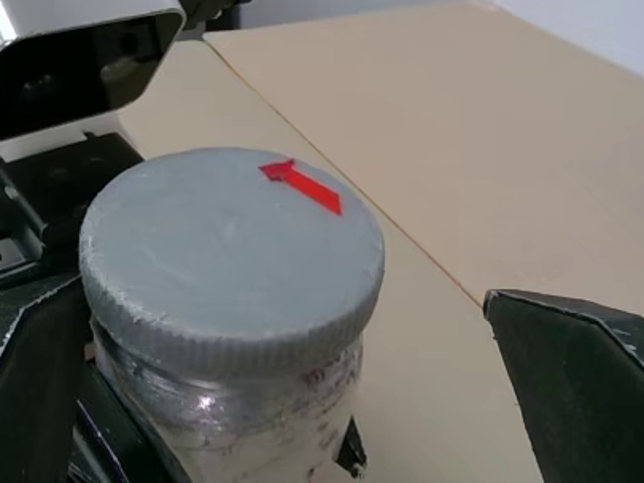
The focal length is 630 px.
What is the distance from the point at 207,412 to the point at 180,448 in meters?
0.01

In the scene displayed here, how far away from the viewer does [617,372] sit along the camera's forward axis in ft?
0.24

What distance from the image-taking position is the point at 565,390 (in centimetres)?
8.4

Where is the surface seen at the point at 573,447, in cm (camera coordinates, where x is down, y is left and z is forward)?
(2.6, -3.2, 8.3)

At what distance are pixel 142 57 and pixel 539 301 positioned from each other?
93 mm

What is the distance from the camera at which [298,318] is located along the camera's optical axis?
8.2cm

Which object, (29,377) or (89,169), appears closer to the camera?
(29,377)

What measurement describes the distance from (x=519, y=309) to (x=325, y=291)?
0.099 ft

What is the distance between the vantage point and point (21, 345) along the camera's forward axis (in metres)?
0.07

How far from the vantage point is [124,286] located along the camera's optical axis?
0.08 metres

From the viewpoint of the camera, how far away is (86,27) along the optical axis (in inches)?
4.29

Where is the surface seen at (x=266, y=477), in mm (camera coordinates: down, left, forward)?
(39, 9, 102)

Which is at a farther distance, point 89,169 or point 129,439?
point 89,169

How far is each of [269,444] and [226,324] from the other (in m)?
0.03

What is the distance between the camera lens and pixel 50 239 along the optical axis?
0.14 meters

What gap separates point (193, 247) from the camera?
0.294 ft

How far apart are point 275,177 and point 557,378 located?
52 millimetres

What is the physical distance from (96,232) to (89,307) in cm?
1.1

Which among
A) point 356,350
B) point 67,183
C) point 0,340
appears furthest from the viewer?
point 67,183

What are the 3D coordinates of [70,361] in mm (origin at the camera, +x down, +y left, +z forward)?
(16, 34, 82)

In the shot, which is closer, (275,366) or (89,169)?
(275,366)

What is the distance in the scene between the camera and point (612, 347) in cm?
7.6

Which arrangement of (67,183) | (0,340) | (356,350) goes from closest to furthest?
(0,340) → (356,350) → (67,183)
